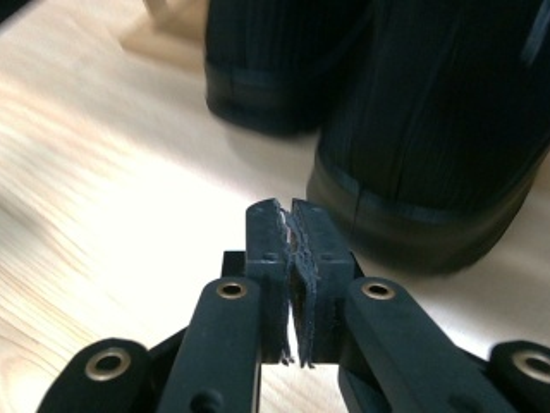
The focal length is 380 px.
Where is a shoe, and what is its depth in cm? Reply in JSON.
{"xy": [281, 43], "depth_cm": 17.4}
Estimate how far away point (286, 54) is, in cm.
17.7
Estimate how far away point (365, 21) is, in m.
0.195
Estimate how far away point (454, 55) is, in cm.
10.4
